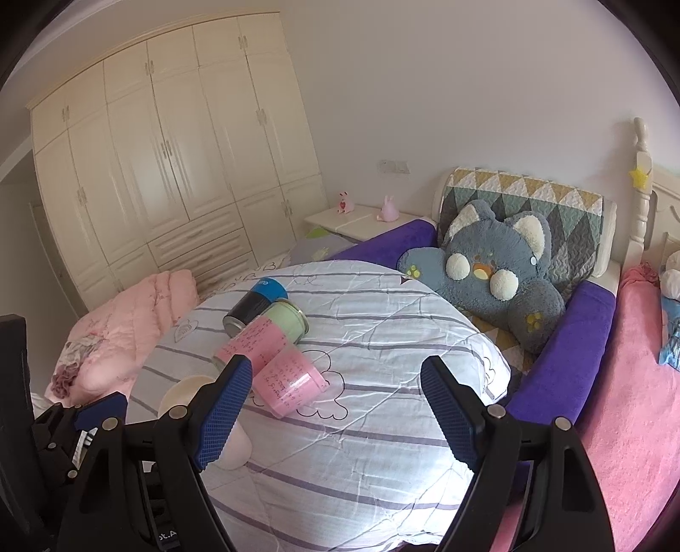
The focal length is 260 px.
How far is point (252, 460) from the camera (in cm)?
22.4
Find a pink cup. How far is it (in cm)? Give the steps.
Location: (289, 382)
Endpoints: (269, 361), (306, 404)
Apparent size = √((306 - 269)² + (404 - 361)²) = 57 px
Physical size ≈ 6.1 cm
Depth = focal length · physical size / apparent size = 260 · 6.1 / 57 = 27.8 cm
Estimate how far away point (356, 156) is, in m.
1.643
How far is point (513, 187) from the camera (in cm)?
72.2
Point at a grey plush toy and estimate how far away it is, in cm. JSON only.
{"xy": [497, 272], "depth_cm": 67.1}
